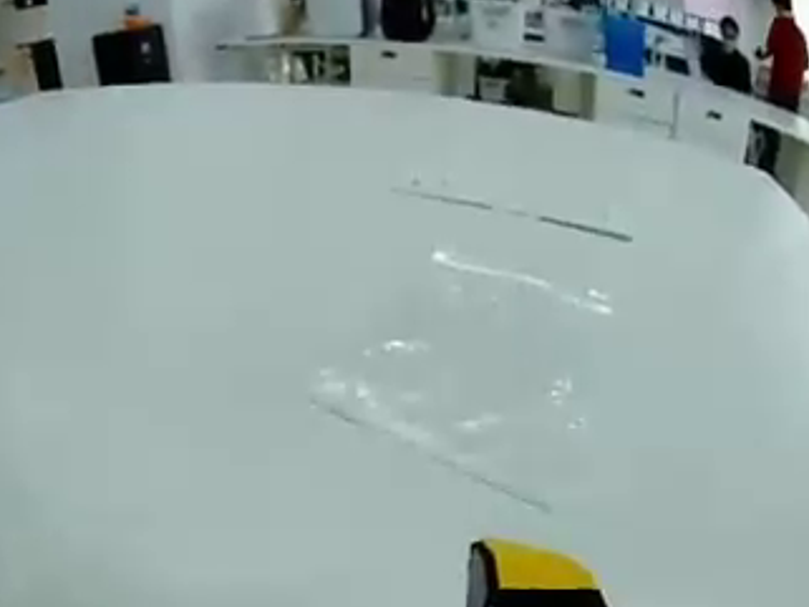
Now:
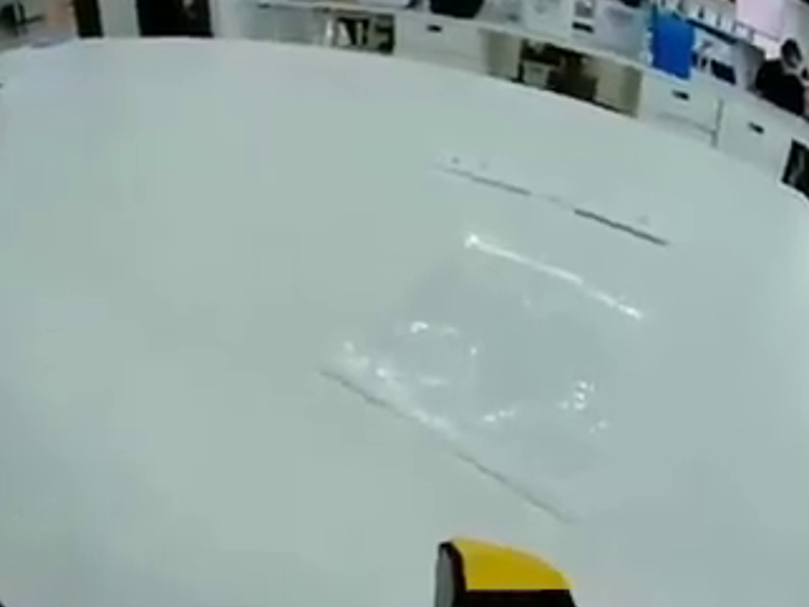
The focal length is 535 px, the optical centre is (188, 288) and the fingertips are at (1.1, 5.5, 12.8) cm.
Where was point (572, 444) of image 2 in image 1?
[554, 443]
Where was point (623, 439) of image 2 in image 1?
[604, 433]
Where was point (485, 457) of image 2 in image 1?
[468, 462]
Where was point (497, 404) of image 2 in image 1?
[477, 411]
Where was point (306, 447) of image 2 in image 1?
[291, 470]
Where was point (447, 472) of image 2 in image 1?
[430, 480]
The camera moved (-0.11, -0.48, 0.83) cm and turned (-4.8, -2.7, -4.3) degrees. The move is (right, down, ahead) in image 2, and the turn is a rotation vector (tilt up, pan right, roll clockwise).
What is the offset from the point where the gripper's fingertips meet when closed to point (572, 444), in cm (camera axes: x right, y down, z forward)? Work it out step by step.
In image 1: (554, 443)
Lens distortion: too large to triangulate
Estimated depth ≈ 23.7 cm
Right of the camera ≈ 21.9 cm
Down from the camera ≈ 8.9 cm
Offset = (right, down, depth) - fingertips = (21.9, 8.9, 23.7) - (1.1, 5.5, 12.8) = (20.8, 3.4, 10.9) cm
Would the fingertips close on that exact spot? no
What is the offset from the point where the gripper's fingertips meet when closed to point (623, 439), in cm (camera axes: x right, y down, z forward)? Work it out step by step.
In image 1: (604, 433)
Lens distortion: too large to triangulate
Estimated depth ≈ 23.0 cm
Right of the camera ≈ 25.9 cm
Down from the camera ≈ 9.0 cm
Offset = (right, down, depth) - fingertips = (25.9, 9.0, 23.0) - (1.1, 5.5, 12.8) = (24.8, 3.5, 10.2) cm
Would the fingertips close on that exact spot? no
